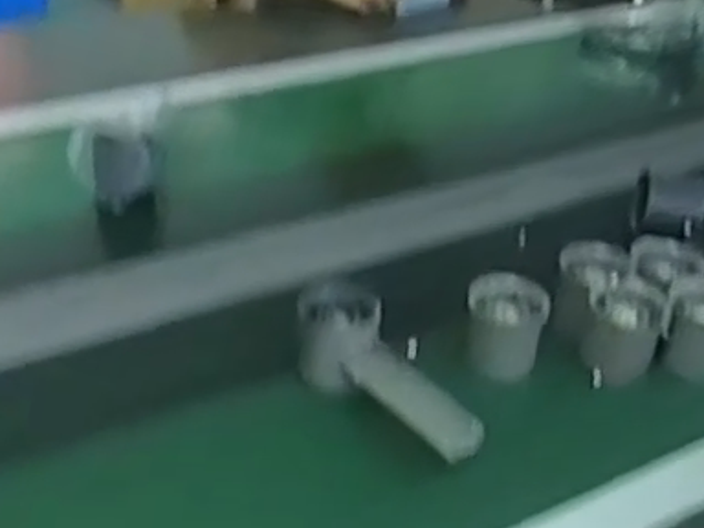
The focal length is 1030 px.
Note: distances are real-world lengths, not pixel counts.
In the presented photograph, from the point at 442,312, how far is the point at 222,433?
175 mm

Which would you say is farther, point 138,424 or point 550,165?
point 550,165

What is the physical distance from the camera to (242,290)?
2.757 ft

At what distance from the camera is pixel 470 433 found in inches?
25.01

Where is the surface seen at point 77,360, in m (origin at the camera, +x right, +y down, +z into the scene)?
(-0.190, 0.067, 0.711)

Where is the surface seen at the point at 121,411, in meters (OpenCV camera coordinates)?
(-0.159, 0.102, 0.712)

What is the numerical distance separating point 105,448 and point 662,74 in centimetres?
95.0

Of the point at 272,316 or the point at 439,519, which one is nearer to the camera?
the point at 439,519

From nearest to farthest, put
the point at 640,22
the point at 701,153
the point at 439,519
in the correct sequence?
the point at 439,519 → the point at 701,153 → the point at 640,22

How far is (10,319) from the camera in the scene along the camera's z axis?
0.800 metres

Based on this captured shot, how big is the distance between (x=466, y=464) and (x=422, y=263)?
0.173m

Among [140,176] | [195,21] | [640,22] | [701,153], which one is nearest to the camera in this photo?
[140,176]

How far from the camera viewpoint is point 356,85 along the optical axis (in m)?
1.555

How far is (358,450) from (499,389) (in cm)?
11.5

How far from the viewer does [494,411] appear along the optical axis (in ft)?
2.287

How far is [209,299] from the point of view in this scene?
2.733ft

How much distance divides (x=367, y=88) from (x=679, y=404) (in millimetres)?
937

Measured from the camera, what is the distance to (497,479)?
63.6cm

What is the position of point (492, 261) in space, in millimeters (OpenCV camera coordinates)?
(102, -2, 752)

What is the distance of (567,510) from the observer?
592 mm

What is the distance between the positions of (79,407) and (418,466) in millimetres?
235

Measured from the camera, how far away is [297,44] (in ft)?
4.777

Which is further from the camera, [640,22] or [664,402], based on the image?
[640,22]
